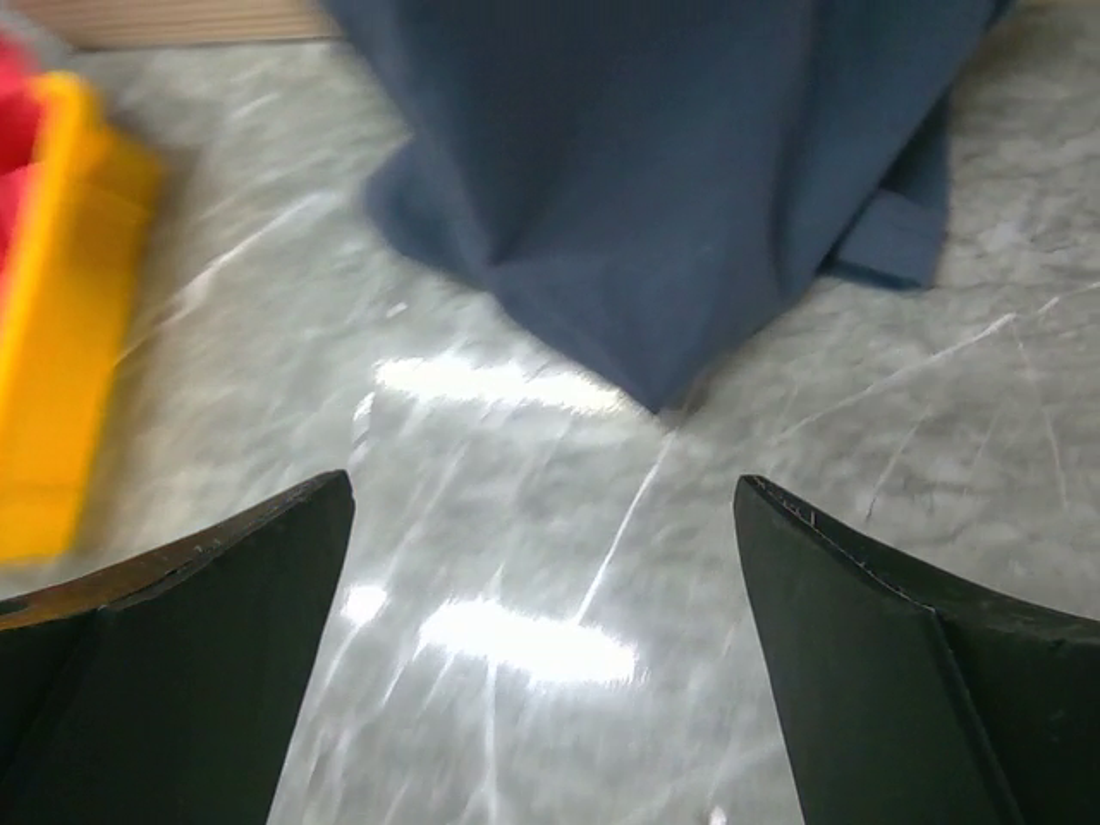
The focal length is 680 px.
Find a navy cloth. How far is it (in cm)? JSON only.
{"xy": [647, 171], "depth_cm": 21.2}
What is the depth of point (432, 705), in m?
0.280
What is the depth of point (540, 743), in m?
0.264
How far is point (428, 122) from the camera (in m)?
0.179
